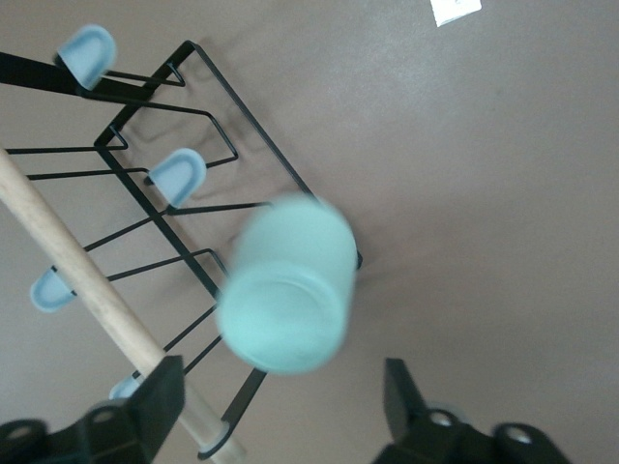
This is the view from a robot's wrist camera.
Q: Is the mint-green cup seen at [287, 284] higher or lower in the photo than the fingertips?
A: Higher
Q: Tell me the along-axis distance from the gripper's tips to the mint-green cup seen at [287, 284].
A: About 0.022 m
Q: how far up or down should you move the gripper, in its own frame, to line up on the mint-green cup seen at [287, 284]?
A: Up: 0.033 m
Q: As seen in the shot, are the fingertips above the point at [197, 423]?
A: Yes
